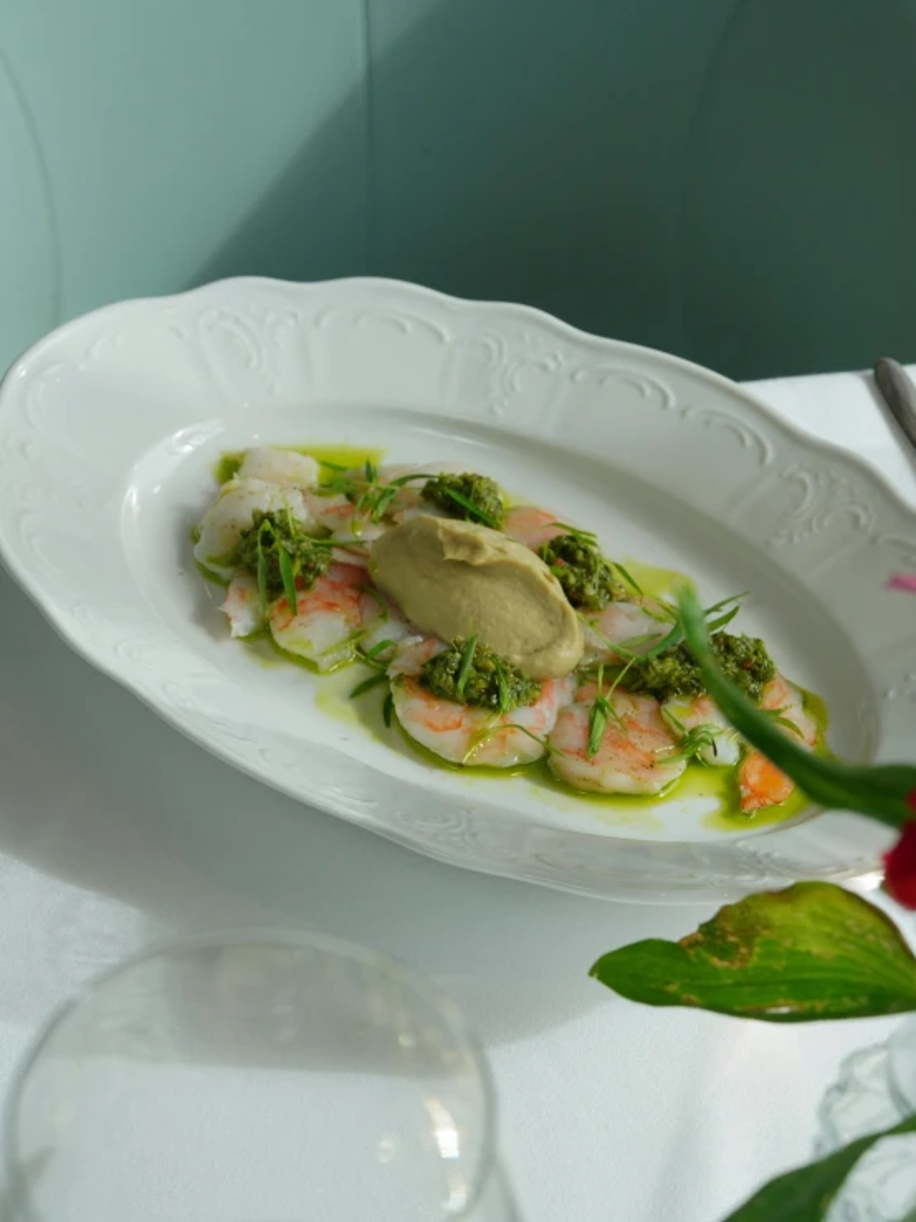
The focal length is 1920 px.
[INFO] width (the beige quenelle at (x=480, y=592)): 1.3 in
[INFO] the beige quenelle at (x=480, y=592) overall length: 2.6 in
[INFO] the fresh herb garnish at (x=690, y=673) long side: 1.6 in
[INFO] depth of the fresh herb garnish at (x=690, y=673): 21.9 in
